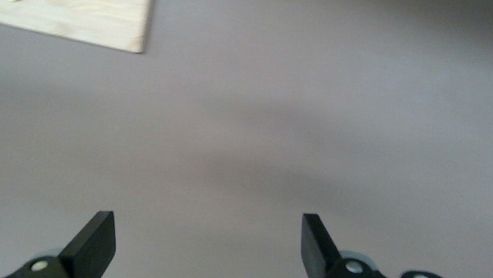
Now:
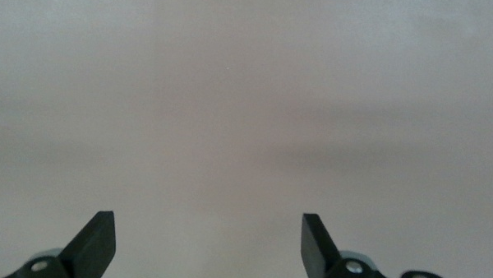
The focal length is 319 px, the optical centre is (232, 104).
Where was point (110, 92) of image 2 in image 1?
[205, 204]
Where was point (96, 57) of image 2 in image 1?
[202, 162]
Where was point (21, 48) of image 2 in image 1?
[116, 130]
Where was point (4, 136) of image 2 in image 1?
[60, 223]
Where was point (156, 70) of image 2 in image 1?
[268, 192]
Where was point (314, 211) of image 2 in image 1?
on the gripper
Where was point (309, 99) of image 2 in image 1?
[425, 261]
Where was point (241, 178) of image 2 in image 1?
out of view
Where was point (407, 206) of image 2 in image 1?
out of view
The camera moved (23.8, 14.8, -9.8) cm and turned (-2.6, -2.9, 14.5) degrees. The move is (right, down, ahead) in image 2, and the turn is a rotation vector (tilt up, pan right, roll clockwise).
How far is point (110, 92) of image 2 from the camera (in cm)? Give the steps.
Same point in image 1: (205, 204)
Lens distortion: small
With the camera's turn undone = (205, 204) rotated by (2.6, 2.9, -14.5) degrees = (245, 190)
Parallax in x = 245 − 110 = 135 px
Pixels from centre = 245 − 232 = 13 px
Depth = (focal length × move right − pixels from centre × move ahead) / parallax = (319 × 23.8 − 13 × (-9.8)) / 135 = (7592.2 − (-127.4)) / 135 = 7719.6 / 135 = 57.2 cm
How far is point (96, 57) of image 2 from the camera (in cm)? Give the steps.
Same point in image 1: (202, 162)
Lens distortion: small
With the camera's turn undone = (202, 162) rotated by (2.6, 2.9, -14.5) degrees = (232, 151)
Parallax in x = 232 − 96 = 136 px
Pixels from centre = 232 − 232 = 0 px
Depth = (focal length × move right − pixels from centre × move ahead) / parallax = (319 × 23.8 − 0 × (-9.8)) / 136 = (7592.2 − 0) / 136 = 7592.2 / 136 = 55.8 cm
